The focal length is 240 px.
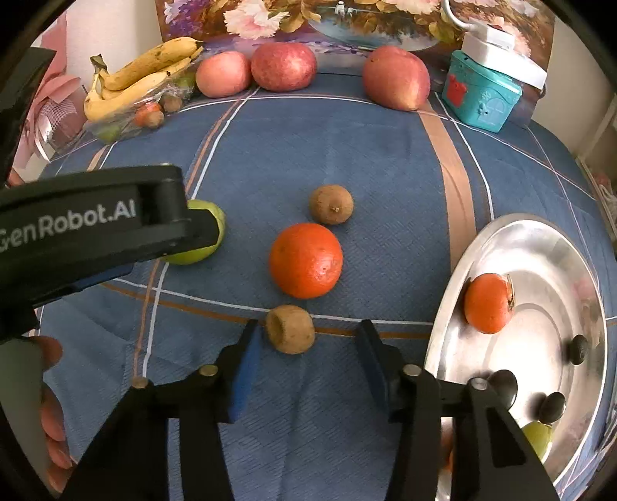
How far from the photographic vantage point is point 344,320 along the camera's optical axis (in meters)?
0.12

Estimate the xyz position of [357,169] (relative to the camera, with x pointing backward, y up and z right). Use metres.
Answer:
(-0.158, 0.068, 0.036)

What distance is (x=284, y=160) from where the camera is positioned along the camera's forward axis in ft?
0.55

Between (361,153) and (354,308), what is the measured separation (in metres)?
0.12

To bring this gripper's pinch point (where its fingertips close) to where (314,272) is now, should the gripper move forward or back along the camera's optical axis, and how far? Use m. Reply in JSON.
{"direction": "back", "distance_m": 0.023}

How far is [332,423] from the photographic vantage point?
0.338 feet

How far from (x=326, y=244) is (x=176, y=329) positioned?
10.2cm

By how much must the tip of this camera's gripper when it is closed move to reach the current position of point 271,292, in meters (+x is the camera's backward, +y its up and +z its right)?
(-0.002, 0.021, -0.021)

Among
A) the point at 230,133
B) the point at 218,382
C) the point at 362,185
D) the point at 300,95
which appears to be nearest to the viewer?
the point at 218,382

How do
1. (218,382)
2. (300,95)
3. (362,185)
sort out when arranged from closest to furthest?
(218,382), (362,185), (300,95)

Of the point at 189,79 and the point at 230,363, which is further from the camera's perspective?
the point at 189,79

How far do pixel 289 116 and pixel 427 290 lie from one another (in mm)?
186

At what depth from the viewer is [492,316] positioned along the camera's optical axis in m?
0.10

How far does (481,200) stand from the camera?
142 millimetres

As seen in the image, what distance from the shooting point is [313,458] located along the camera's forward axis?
95mm

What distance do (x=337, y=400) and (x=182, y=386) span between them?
0.08 metres

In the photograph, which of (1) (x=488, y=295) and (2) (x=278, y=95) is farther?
(2) (x=278, y=95)

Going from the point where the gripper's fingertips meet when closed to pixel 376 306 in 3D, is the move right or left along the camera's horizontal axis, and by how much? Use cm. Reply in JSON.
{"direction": "right", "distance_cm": 3.7}

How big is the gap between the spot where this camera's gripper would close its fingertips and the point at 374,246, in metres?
0.06

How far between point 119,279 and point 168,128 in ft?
0.59

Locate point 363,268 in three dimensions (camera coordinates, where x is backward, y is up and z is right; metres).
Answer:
(-0.134, -0.002, 0.032)

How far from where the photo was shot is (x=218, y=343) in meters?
0.12

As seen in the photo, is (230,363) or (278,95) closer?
(230,363)

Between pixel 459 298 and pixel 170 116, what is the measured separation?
343mm

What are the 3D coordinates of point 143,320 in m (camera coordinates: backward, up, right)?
(-0.127, -0.038, -0.109)

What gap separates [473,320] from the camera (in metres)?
0.11

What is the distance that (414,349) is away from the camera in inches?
4.53
